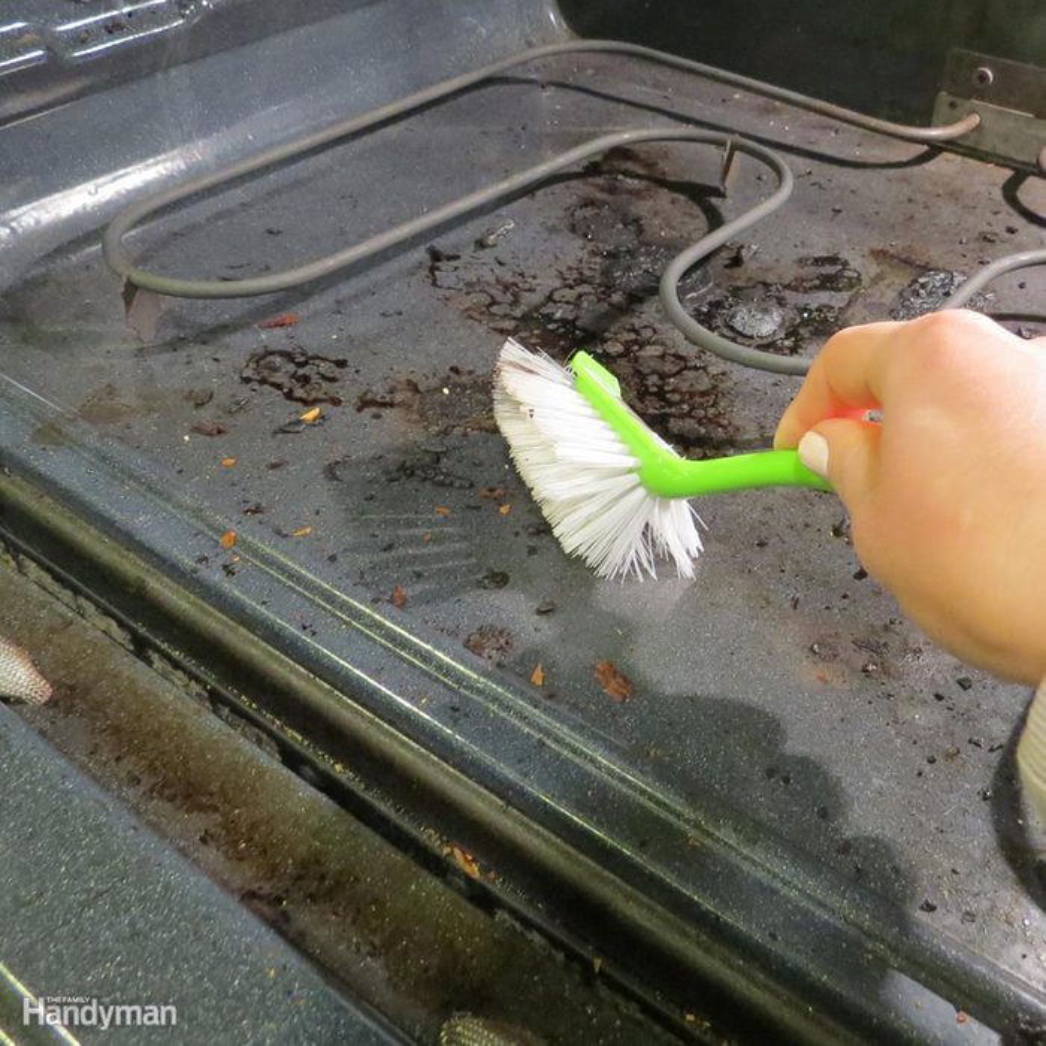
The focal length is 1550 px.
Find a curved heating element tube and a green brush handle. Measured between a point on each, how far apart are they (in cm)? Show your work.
Curved heating element tube: pixel (513, 183), depth ≈ 73.1 cm
Green brush handle: pixel (668, 460), depth ≈ 52.2 cm
Difference across the image ≈ 14.9 cm
Depth difference = 73.1 - 52.2 = 20.9 cm
Distance = √(difference across the image² + depth difference²) = √(14.9² + 20.9²) = 25.7 cm
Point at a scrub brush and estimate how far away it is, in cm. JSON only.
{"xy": [613, 466], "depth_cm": 53.4}
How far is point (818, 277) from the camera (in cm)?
70.1
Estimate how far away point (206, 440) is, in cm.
59.2
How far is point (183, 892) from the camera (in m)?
0.43
